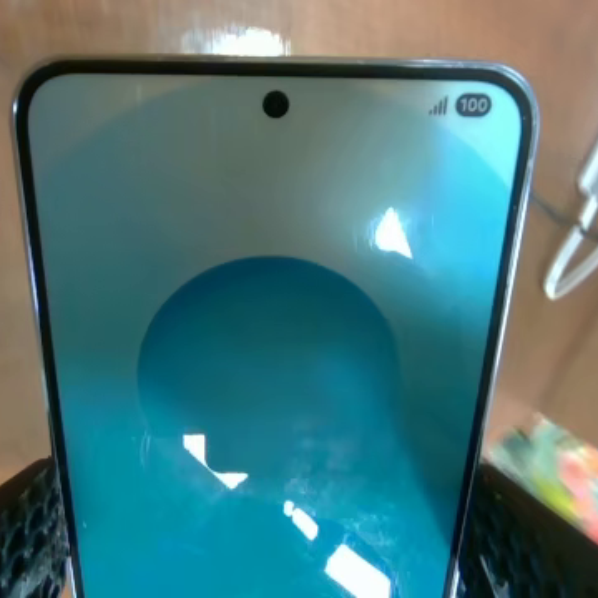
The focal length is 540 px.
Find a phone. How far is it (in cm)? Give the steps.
Position in the image: (273, 201)
Edges: (39, 328), (502, 328)
Size in pixels = 502 - 39 = 463 px
Actual size ≈ 6.7 cm
Depth = focal length × actual size / size in pixels = 540 × 6.7 / 463 = 7.8 cm
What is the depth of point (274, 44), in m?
0.16
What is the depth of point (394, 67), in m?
0.07
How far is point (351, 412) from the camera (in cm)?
8.2
